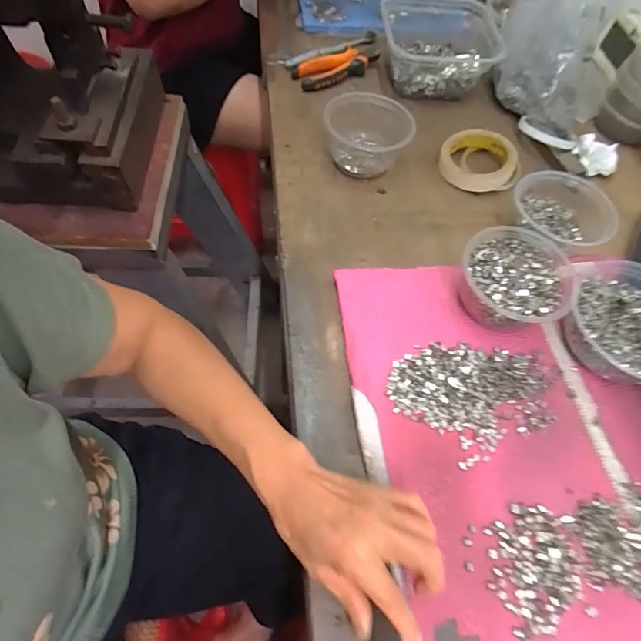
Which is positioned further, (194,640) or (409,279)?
(194,640)

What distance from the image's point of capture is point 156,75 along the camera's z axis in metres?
0.652

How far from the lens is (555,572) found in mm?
353

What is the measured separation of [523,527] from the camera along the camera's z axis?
0.371 m

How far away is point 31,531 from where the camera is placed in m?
0.267

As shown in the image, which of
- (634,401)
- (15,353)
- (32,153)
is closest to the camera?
(15,353)

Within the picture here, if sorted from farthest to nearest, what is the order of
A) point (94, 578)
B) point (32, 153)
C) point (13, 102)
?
point (13, 102) → point (32, 153) → point (94, 578)

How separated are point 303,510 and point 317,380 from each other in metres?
0.147

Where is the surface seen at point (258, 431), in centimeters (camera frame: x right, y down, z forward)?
(-5.1, 9.1, 35.8)

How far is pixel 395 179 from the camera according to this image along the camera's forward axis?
57.8 cm

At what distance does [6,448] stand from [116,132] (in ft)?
1.394

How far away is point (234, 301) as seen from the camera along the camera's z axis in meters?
1.249

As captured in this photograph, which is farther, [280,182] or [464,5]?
[464,5]

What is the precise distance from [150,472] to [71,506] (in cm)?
25.2

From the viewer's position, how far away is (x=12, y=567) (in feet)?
0.850

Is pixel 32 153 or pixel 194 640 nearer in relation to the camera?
pixel 32 153

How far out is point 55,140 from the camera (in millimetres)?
501

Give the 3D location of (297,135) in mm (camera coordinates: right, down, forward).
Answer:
(-33, -261, 611)

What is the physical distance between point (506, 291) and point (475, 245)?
0.059 m

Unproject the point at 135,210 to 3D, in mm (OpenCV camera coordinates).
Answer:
(-244, -144, 569)

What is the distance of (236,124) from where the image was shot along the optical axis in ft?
2.985

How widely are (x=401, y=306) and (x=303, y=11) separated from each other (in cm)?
62.4

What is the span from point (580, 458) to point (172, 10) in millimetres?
963
